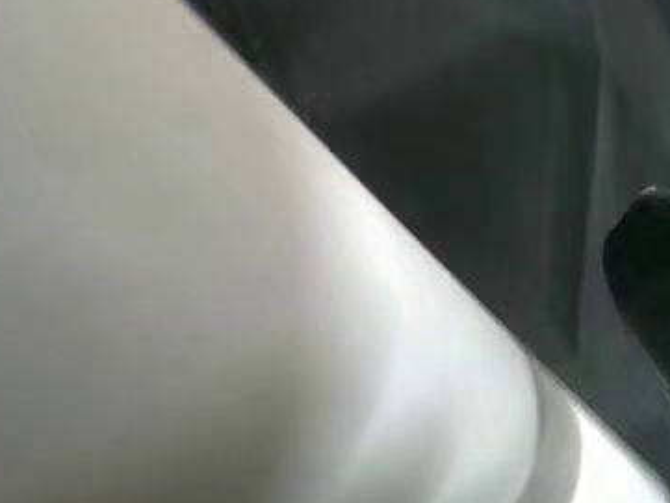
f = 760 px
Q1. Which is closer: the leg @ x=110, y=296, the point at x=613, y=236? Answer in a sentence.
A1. The leg @ x=110, y=296 and the point at x=613, y=236 differ in depth, and the closer of them is the leg @ x=110, y=296.

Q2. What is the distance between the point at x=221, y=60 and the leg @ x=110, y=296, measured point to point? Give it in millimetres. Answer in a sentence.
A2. The estimated distance from the leg @ x=110, y=296 to the point at x=221, y=60 is 22 mm.

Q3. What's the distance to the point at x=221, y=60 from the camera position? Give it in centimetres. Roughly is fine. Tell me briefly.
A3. The point at x=221, y=60 is at a depth of 6 cm.

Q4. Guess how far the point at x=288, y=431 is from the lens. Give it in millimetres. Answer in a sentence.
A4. Measured from the camera, the point at x=288, y=431 is 72 mm away.

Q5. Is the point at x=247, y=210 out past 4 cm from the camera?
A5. Yes

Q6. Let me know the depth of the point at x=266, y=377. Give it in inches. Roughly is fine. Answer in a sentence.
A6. From the lens, the point at x=266, y=377 is about 3 in away.

